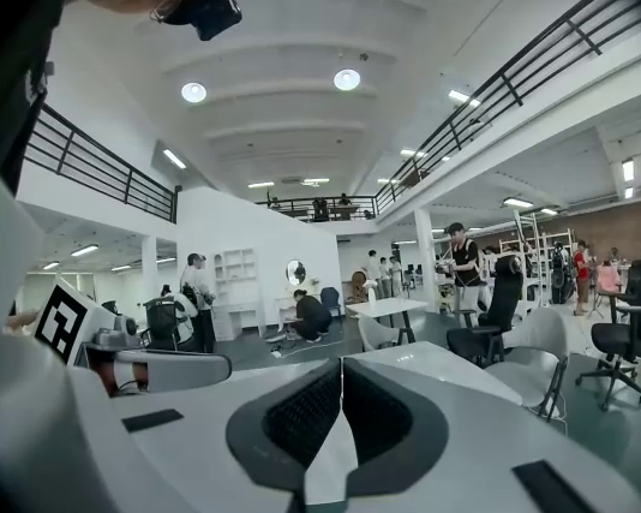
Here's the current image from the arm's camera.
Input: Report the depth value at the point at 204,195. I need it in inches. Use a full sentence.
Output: The point at 204,195 is at a depth of 160.4 in.
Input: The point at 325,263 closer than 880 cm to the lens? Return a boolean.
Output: true
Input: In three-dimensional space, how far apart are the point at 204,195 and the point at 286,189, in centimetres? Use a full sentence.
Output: The estimated distance from the point at 286,189 to the point at 204,195 is 481.5 cm.
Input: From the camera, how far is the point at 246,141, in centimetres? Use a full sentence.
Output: Measured from the camera, the point at 246,141 is 577.0 cm away.
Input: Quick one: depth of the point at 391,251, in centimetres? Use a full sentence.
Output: The point at 391,251 has a depth from the camera of 686.4 cm.
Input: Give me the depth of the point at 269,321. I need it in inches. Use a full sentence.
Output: The point at 269,321 appears at a camera distance of 156.3 in.
